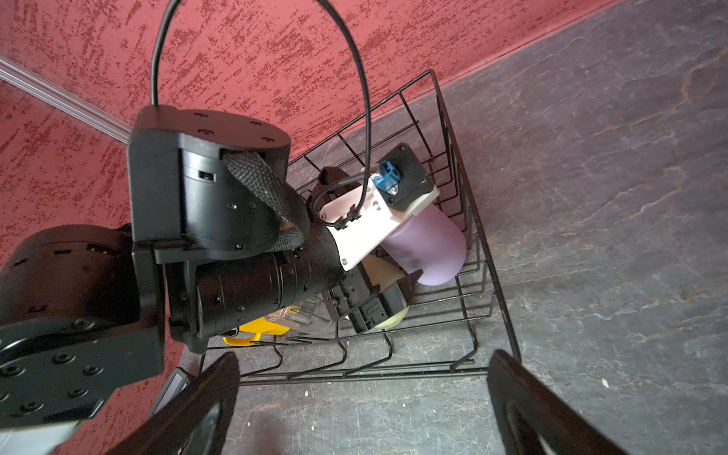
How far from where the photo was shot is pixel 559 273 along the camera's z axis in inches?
11.00

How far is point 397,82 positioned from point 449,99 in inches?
4.45

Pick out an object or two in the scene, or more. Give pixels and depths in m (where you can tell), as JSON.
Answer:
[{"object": "clear ribbed glass", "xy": [299, 314]}, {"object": "grey counter", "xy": [590, 197], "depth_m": 0.288}, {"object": "yellow mug", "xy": [252, 328]}]

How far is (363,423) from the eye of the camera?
0.339 meters

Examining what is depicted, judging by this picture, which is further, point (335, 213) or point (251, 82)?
point (251, 82)

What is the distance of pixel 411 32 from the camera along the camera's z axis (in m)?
0.425

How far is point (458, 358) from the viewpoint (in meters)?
0.304

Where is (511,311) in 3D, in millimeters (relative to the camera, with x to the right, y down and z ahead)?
(174, 95, 292)

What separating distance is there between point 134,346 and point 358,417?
313 mm

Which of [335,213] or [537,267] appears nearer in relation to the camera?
[335,213]

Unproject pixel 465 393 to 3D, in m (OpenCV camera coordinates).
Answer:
(0.120, 0.180, 0.288)

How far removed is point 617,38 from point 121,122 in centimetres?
102.1

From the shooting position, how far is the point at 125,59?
50.8cm

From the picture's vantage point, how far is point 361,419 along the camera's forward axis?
1.126 ft

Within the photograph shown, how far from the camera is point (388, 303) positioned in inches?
8.56

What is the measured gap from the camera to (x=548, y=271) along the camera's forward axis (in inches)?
11.25

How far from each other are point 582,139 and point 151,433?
1.429 ft

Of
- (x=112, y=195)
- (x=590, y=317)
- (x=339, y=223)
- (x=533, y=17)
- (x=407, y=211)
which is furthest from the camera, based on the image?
(x=112, y=195)
